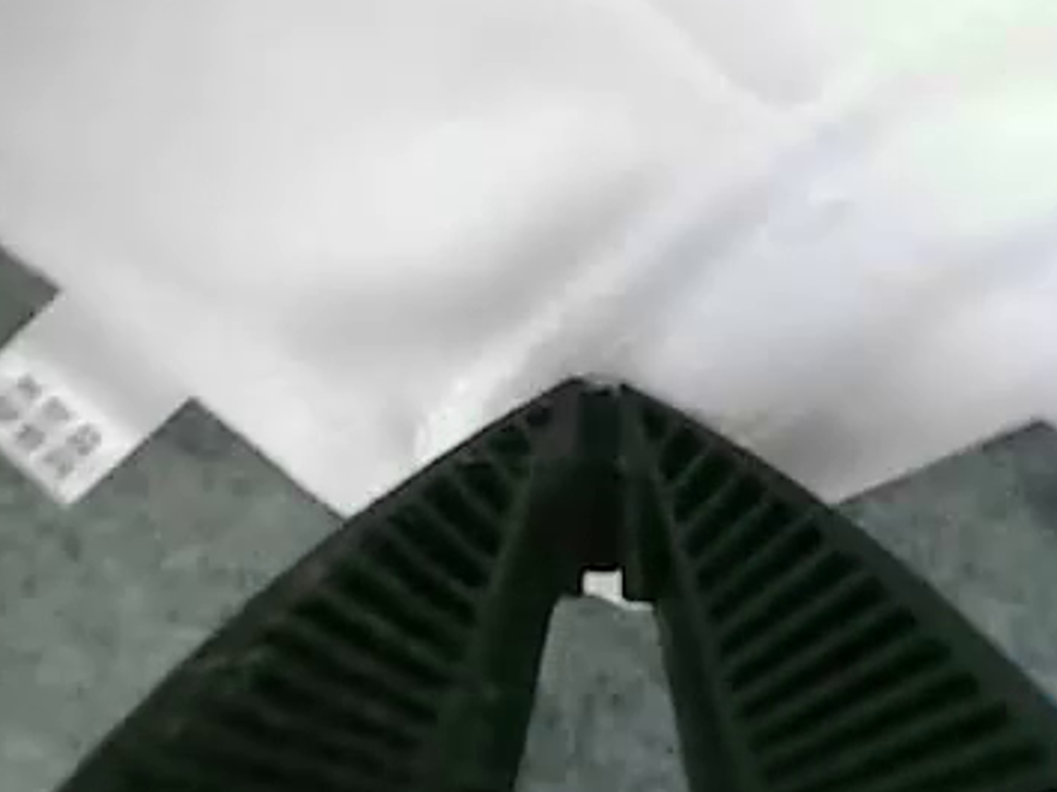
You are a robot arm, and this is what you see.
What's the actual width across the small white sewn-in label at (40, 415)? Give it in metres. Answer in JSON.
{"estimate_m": 0.018}
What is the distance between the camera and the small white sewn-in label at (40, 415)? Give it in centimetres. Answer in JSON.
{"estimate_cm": 15.5}
